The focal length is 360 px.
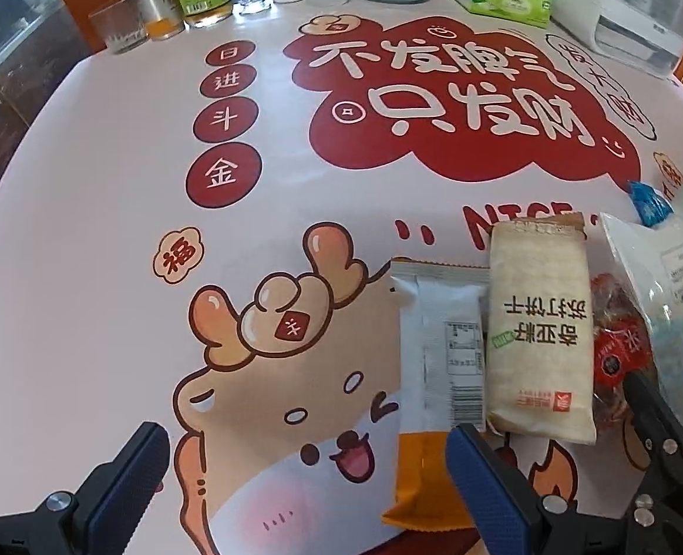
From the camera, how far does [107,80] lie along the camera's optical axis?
343mm

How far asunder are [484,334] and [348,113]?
0.191 m

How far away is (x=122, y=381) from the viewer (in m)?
0.171

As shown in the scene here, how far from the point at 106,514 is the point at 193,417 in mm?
110

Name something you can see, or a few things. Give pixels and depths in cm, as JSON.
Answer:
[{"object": "cream cracker pack", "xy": [541, 335], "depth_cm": 15.5}, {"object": "table", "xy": [81, 294], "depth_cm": 19.8}]

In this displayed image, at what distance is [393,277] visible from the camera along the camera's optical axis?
0.602 ft

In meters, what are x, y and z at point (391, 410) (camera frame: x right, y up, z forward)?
(0.025, -0.062, 0.163)

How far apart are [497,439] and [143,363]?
0.632 ft

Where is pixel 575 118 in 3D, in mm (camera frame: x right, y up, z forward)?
(228, 161, 272)

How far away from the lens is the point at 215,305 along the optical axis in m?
0.190

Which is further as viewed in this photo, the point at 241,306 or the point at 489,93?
the point at 489,93

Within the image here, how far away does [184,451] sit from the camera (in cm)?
15.4

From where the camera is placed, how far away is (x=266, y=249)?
0.205 meters

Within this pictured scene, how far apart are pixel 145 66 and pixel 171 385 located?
0.395 meters

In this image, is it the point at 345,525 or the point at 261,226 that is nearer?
the point at 345,525

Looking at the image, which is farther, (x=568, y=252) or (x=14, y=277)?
(x=14, y=277)

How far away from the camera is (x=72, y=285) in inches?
7.97

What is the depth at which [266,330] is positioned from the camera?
0.599ft
